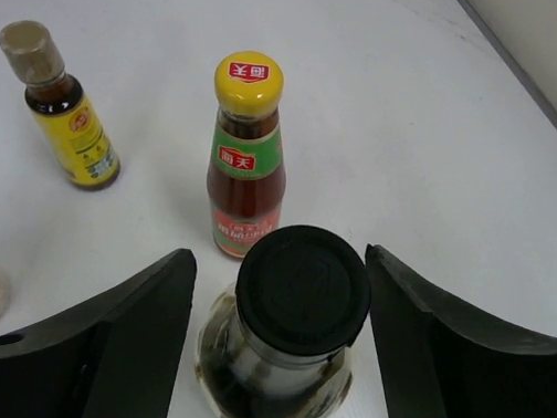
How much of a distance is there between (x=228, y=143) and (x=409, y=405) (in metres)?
0.167

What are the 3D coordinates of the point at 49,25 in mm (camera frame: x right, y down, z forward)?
(-242, -193, 462)

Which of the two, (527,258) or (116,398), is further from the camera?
(527,258)

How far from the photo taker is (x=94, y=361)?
0.264 ft

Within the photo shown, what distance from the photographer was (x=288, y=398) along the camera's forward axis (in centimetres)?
15.0

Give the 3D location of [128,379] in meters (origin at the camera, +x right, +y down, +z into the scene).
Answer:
(-0.032, 0.037, 0.096)

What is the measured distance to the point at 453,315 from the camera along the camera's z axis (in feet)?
0.281

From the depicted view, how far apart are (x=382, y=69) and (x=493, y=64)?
13.9cm

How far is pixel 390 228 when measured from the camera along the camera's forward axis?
15.19 inches

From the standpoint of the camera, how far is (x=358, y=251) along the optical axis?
373mm

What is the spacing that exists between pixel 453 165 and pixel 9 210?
0.401 m

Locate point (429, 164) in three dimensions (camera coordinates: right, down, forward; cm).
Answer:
(14.8, -4.4, 42.2)

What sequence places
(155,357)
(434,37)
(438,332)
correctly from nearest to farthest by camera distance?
(438,332) < (155,357) < (434,37)

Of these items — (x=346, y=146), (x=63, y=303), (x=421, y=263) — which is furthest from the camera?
(x=346, y=146)

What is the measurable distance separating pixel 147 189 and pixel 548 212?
376 mm

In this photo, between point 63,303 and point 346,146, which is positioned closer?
point 63,303

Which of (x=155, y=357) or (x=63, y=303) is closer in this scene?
(x=155, y=357)

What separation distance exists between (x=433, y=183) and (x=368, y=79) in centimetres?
13.8

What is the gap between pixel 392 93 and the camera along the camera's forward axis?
46.1 centimetres

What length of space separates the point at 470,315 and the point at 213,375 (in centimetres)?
10.7

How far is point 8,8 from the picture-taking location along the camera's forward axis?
0.469 m

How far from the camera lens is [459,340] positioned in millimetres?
71

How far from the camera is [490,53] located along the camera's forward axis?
505mm
